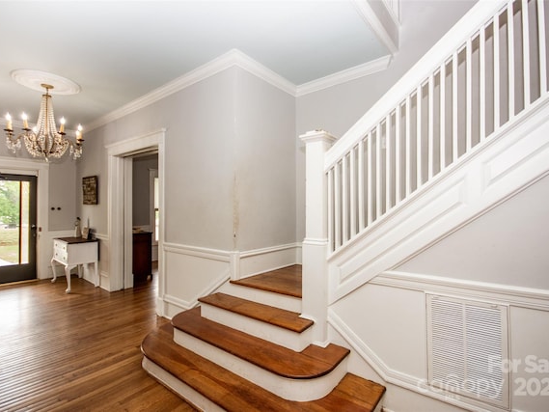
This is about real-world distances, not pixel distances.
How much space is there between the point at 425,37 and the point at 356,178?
1446 mm

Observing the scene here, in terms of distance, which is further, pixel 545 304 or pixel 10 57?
pixel 10 57

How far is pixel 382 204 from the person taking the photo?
2674 millimetres

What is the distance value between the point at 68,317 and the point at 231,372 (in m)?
2.58

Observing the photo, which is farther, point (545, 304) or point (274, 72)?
point (274, 72)

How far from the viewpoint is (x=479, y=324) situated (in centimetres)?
153

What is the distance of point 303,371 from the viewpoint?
172 centimetres

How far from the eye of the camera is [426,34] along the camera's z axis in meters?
2.51

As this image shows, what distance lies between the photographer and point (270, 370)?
1769 mm

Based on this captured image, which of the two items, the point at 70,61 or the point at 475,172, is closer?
the point at 475,172

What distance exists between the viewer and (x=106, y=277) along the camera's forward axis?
4433 millimetres

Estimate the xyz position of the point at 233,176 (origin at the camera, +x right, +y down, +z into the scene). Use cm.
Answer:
(-41, -30, 269)

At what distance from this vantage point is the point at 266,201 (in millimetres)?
3037

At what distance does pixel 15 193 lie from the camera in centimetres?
493

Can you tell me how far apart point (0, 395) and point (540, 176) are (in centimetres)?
376

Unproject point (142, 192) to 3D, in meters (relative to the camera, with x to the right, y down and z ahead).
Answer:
(-3.12, -0.32, 6.48)

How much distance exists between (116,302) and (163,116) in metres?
2.66

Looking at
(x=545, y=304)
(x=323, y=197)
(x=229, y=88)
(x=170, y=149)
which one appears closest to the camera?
(x=545, y=304)

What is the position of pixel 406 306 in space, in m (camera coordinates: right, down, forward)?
(0.85, 0.65, 1.74)

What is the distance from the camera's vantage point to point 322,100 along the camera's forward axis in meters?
3.23

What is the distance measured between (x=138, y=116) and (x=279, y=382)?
3705 millimetres

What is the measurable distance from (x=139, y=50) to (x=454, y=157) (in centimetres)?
281

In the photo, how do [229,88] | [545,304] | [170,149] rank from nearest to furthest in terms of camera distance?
[545,304], [229,88], [170,149]
